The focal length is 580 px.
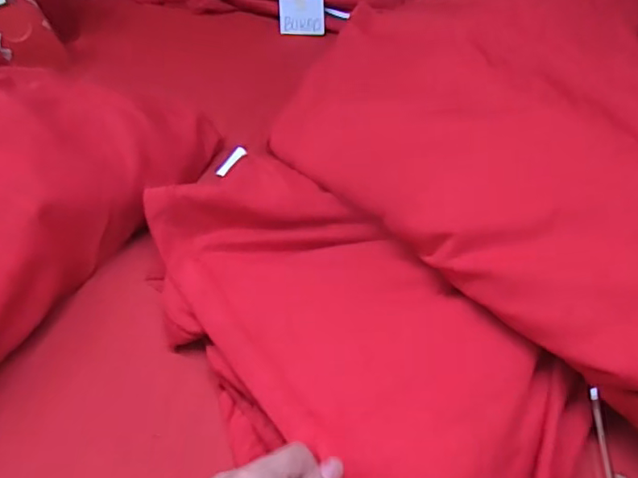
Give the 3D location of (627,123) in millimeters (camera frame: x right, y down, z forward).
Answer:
(207, -77, 380)

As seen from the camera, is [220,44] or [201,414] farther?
[220,44]

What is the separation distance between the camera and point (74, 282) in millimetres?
471

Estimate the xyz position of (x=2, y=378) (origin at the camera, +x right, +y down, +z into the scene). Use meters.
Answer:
(-0.233, 0.104, 0.429)

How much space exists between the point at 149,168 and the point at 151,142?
2.5 centimetres

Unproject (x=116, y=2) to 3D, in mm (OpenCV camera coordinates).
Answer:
(-253, -296, 739)

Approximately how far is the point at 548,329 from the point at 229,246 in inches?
9.67

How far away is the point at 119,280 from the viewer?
0.487 metres

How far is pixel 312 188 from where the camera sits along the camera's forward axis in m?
0.477

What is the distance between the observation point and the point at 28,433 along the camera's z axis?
410 mm

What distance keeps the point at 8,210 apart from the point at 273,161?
0.210m

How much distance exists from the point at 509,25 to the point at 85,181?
361 mm

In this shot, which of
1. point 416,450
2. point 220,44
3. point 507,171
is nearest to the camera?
point 416,450

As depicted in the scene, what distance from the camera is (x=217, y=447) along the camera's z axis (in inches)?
16.18

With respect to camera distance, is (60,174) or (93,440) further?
(60,174)

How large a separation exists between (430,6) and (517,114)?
0.153m

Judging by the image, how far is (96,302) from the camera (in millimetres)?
474

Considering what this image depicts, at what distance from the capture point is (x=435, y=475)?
0.355 meters

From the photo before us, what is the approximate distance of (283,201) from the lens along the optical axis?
47.2 centimetres

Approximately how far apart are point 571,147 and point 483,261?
0.097 m

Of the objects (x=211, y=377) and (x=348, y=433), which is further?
(x=211, y=377)

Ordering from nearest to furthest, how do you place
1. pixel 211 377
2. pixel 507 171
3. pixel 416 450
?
pixel 416 450
pixel 507 171
pixel 211 377

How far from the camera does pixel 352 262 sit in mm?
452
